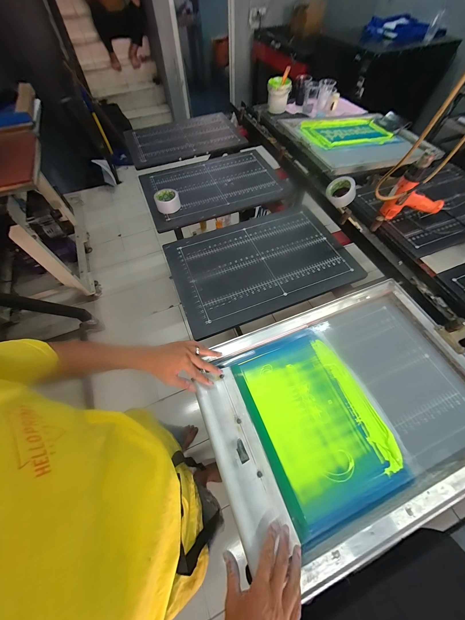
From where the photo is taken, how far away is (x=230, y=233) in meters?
0.793

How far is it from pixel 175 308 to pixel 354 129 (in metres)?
1.423

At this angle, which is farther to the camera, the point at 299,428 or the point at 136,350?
the point at 299,428

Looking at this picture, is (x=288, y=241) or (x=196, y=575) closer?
(x=196, y=575)

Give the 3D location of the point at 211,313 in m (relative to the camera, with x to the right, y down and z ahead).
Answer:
(-0.063, 0.009, 0.644)

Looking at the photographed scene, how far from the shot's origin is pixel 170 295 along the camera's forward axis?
1.715 m

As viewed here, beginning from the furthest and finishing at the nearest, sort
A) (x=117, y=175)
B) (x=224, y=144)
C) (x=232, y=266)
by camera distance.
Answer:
(x=117, y=175) → (x=224, y=144) → (x=232, y=266)

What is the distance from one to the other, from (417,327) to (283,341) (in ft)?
1.218

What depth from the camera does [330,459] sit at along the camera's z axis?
0.463 meters

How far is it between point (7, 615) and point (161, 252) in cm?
185.9

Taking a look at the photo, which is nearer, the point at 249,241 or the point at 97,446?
the point at 97,446

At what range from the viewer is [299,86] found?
47.60 inches

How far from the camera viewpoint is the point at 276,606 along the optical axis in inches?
11.89

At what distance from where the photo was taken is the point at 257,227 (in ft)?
2.698

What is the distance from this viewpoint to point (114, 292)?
1.636 m

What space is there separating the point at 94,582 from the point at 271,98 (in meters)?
1.719

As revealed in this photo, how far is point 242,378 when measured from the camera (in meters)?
0.552

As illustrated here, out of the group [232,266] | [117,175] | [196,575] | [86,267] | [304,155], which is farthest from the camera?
[117,175]

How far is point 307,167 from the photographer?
3.139 ft

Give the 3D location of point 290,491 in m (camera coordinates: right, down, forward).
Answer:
(0.119, 0.368, 0.439)

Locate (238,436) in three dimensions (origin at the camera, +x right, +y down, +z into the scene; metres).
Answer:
(0.012, 0.268, 0.458)

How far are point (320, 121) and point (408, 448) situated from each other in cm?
136.1

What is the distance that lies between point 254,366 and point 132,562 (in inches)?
15.64
